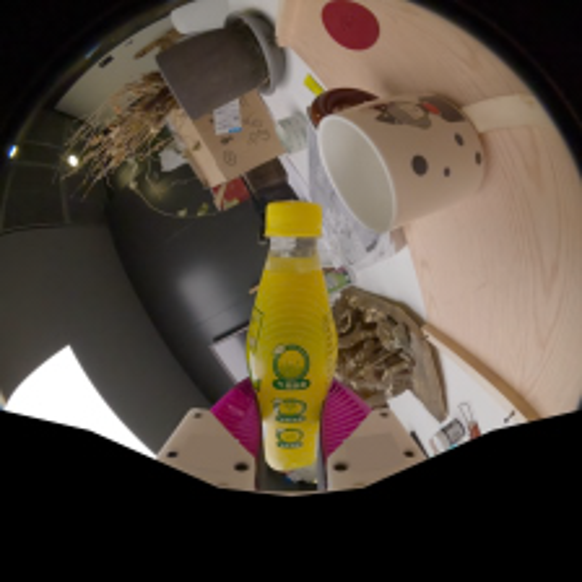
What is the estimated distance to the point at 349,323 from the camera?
0.608m

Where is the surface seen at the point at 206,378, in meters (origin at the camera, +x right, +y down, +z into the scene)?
(-1.101, 1.139, 2.654)

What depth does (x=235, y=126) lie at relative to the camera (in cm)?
52.1

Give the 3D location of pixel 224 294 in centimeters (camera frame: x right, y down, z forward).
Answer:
(-73.4, 5.1, 243.5)

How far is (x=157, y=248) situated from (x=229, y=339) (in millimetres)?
1355

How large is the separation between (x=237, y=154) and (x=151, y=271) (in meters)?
2.287

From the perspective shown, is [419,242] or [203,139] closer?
[419,242]

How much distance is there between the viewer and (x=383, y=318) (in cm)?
46.1

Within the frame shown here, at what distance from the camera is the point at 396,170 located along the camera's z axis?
88mm

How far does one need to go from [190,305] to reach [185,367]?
0.878 m

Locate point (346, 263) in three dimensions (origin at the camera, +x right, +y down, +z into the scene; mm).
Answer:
(159, -76, 636)

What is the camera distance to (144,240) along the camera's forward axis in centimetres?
222.4

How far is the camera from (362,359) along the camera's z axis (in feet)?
1.456

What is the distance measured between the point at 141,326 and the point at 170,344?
470 millimetres

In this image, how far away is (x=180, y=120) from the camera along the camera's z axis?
0.480m

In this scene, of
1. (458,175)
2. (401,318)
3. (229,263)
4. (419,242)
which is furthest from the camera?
(229,263)

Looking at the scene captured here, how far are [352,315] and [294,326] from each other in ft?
1.755

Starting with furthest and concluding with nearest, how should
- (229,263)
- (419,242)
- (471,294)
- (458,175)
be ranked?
(229,263)
(419,242)
(471,294)
(458,175)

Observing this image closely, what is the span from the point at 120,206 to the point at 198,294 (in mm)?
1598

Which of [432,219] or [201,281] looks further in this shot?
[201,281]

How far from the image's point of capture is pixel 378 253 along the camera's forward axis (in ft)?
1.300

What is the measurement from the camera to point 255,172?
1750 mm

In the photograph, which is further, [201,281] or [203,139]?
[201,281]
